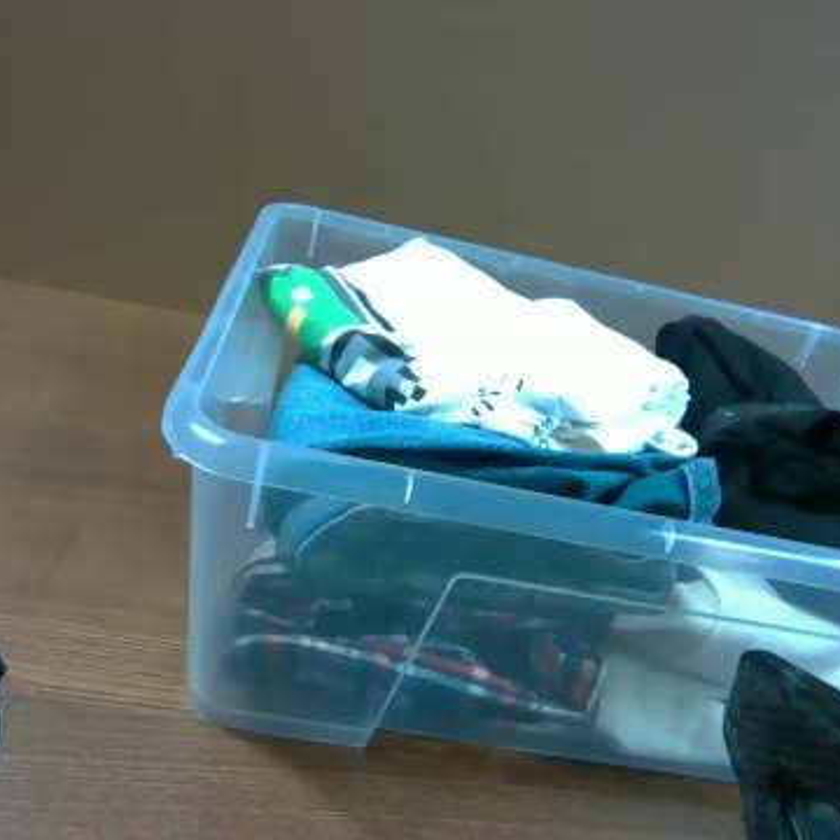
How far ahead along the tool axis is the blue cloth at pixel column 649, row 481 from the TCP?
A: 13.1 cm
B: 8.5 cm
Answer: A
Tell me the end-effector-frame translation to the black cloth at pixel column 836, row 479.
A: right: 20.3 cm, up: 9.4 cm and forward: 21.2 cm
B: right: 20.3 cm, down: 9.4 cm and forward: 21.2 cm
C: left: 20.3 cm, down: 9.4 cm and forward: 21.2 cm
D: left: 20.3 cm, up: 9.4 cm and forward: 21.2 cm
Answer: B
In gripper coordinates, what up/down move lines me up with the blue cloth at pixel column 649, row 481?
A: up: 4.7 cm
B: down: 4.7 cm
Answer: B
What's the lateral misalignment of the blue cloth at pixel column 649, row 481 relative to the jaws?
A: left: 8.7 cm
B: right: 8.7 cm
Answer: B
